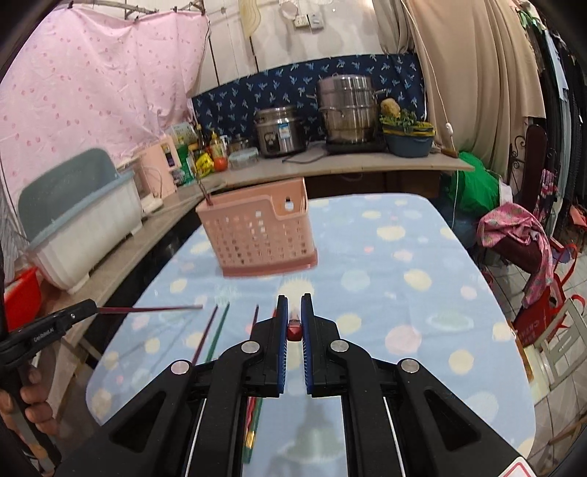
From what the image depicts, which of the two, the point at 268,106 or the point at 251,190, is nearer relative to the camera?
the point at 251,190

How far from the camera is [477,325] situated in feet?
0.728

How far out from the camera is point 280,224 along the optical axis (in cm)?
35.8

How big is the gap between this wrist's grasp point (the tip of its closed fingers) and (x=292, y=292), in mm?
233

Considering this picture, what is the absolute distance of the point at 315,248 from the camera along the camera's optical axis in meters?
0.444

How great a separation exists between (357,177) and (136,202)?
2.659 ft

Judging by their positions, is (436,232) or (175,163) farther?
(175,163)

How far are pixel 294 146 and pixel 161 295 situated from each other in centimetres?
93.1

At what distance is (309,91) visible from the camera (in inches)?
42.71

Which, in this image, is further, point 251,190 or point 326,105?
point 326,105

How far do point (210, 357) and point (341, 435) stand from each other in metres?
0.202

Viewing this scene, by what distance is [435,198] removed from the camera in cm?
91.7

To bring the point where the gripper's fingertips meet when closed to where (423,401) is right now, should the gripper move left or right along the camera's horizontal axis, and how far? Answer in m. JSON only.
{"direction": "right", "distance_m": 0.034}

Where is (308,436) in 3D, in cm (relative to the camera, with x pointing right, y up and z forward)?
(1.4, -19.7, 17.4)

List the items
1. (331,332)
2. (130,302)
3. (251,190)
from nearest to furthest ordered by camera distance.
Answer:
1. (331,332)
2. (251,190)
3. (130,302)

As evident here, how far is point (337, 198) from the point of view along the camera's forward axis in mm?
629

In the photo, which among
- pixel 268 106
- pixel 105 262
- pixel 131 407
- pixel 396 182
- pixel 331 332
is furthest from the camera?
pixel 268 106

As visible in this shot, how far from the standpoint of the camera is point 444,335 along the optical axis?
0.230 m

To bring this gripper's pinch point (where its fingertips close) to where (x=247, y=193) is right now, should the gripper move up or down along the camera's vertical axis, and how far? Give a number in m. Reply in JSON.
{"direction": "up", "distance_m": 0.131}

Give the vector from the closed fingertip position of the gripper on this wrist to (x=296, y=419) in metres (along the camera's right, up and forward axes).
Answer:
(0.001, -0.150, 0.064)

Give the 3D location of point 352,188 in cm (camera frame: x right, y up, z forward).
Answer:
(24.1, 24.1, 91.0)

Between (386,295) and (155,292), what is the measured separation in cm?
45.7

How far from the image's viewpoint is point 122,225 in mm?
503

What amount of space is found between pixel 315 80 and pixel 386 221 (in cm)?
105.1

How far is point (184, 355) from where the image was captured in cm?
28.5

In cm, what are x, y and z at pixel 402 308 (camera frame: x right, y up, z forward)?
(15.1, -8.7, 28.5)

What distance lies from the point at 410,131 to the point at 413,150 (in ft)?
0.305
